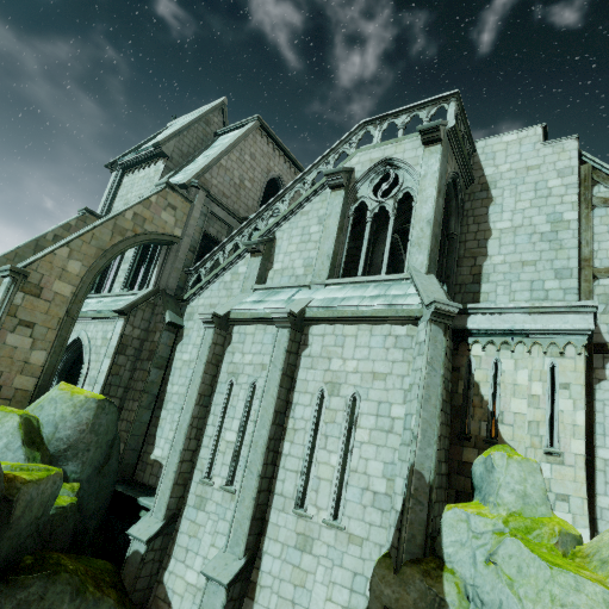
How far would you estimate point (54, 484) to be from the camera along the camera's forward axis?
8.84 m

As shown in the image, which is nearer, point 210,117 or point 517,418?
point 517,418

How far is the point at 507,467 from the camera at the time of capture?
23.6 ft

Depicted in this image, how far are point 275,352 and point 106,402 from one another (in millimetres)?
6061

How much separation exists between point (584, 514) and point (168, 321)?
14.6 m

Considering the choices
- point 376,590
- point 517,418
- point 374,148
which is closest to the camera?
point 376,590

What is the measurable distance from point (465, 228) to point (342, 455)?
29.9 ft

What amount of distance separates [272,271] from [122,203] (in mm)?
13065

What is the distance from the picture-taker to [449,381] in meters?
11.1

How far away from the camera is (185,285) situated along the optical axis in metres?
17.6

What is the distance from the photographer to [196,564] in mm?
9962

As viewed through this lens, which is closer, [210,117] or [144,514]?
[144,514]

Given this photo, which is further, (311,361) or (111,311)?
(111,311)

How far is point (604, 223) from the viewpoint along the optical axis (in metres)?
11.4

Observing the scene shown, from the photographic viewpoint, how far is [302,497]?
362 inches

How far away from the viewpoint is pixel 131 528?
36.9ft

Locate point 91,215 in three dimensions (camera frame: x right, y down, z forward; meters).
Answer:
(-11.30, -4.70, 21.44)

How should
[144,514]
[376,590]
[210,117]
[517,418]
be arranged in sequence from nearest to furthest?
[376,590] < [517,418] < [144,514] < [210,117]

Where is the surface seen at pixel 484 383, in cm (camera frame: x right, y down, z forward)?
(527, 231, 1071)

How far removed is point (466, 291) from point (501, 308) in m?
1.68

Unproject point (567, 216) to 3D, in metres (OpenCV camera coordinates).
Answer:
(8.20, -2.72, 11.53)

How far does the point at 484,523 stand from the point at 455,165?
11.0 metres

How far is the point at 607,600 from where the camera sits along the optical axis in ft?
15.4
